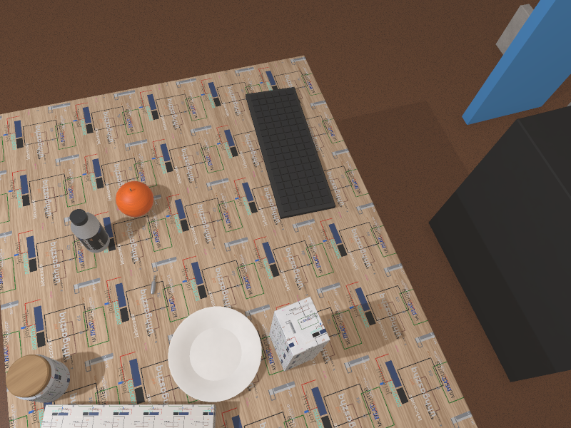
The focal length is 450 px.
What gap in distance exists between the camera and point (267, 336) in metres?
0.900

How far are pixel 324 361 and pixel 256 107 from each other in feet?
2.053

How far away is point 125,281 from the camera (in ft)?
3.039

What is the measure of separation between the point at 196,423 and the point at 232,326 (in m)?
0.189

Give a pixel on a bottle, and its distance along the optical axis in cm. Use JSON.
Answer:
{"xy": [88, 230], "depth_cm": 86.9}

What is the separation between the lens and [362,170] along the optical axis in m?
2.104

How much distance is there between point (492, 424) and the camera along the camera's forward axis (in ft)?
5.442

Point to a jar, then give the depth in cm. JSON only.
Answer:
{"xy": [37, 379], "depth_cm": 74.2}

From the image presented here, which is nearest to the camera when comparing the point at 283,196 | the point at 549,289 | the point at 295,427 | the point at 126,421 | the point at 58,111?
the point at 126,421

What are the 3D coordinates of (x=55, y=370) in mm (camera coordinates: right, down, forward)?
(-393, 268, 770)

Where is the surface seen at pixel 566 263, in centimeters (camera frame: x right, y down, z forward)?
(81.7, 14.4, 131.2)

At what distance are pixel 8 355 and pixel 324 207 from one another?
0.692 metres

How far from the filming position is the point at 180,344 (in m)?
0.867

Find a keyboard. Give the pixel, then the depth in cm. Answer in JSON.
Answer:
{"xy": [289, 153], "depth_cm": 107.6}

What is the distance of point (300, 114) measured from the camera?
113.1 cm

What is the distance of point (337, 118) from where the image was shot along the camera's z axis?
2230 mm

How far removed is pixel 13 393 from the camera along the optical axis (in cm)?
73.0

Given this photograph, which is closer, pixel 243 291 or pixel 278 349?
pixel 278 349

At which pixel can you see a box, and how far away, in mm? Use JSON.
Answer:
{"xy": [297, 333], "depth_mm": 718}

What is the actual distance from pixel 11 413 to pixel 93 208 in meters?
0.418

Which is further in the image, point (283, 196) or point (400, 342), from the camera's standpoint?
point (283, 196)
